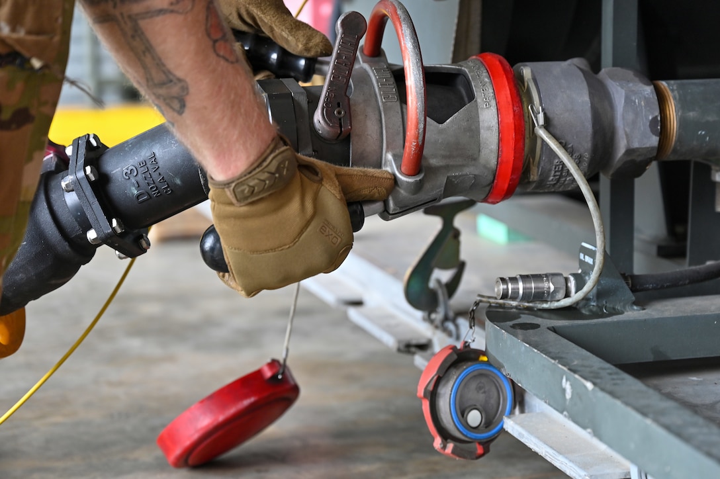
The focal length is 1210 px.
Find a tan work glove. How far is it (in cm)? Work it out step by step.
Position in the image: (288, 217)
Endpoints: (218, 273), (384, 171)
Size in pixels = √((384 - 218)² + (273 - 171)²) = 195 px
Physical size ≈ 17.7 cm
Distance = focal length · physical size / size in pixels = 1210 · 17.7 / 195 = 109.8 cm
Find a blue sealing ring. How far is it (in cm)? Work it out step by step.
Position in the image: (455, 395)
Endpoints: (473, 439), (487, 363)
Size in pixels = √((487 - 473)² + (439 - 363)²) = 77 px
Physical size ≈ 8.2 cm
Distance = focal length · physical size / size in pixels = 1210 · 8.2 / 77 = 128.9 cm
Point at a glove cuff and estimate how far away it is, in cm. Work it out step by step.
Position in the image: (261, 175)
Endpoints: (218, 198), (294, 153)
Size in pixels = √((294 - 218)² + (198 - 153)²) = 88 px
Physical size ≈ 7.7 cm
Distance = focal length · physical size / size in pixels = 1210 · 7.7 / 88 = 105.9 cm
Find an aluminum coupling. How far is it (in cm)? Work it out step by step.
Position in the image: (533, 287)
Endpoints: (495, 289), (568, 286)
Size in pixels = √((568 - 495)² + (289 - 286)²) = 73 px
Physical size ≈ 7.3 cm
Distance = focal length · physical size / size in pixels = 1210 · 7.3 / 73 = 121.0 cm
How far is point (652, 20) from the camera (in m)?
1.57
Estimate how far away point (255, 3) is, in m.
1.30
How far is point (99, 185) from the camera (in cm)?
121.7
